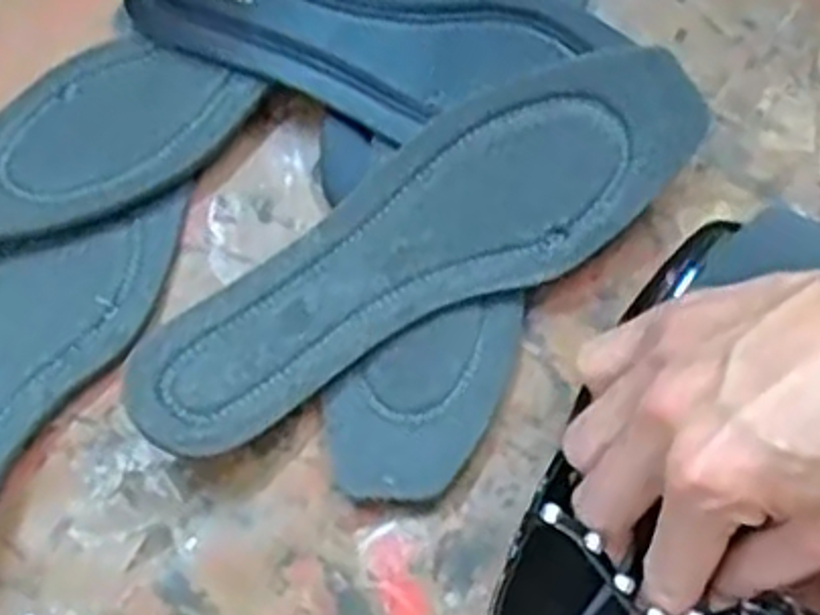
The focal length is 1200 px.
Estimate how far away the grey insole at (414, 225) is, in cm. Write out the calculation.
Edge pixels: (126, 398), (700, 94)
Physical size ≈ 24.3 cm
Size in pixels = √((700 − 126)² + (398 − 94)²) = 650 px
Distance from the camera = focal length × physical size / size in pixels = 1200 × 24.3 / 650 = 44.9 cm
